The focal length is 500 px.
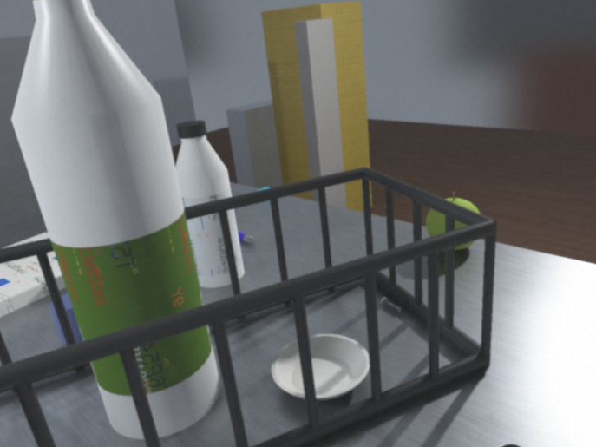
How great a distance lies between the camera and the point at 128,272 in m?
0.318

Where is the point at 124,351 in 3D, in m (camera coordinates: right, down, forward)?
(-0.092, 0.068, 0.268)

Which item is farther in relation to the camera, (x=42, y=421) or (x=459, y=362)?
(x=459, y=362)

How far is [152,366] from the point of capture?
1.132ft

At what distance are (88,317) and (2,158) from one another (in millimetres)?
822

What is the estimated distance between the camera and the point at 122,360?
271 mm

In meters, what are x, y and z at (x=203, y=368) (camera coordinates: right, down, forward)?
(-0.071, 0.109, 0.376)

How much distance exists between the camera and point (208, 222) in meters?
0.541

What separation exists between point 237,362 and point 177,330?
176 millimetres

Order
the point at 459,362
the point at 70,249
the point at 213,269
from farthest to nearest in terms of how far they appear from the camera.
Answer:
the point at 213,269
the point at 459,362
the point at 70,249

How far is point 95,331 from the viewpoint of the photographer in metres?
0.336

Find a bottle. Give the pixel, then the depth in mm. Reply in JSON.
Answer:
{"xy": [202, 187], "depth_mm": 527}

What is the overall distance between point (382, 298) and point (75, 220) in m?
0.311

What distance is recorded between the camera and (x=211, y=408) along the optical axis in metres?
0.388

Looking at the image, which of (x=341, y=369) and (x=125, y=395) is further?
(x=341, y=369)

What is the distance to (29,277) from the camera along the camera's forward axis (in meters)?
0.613

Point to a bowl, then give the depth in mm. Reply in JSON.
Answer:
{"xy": [329, 365], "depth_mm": 413}

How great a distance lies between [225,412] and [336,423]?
0.298 ft

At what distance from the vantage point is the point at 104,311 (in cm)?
32.6
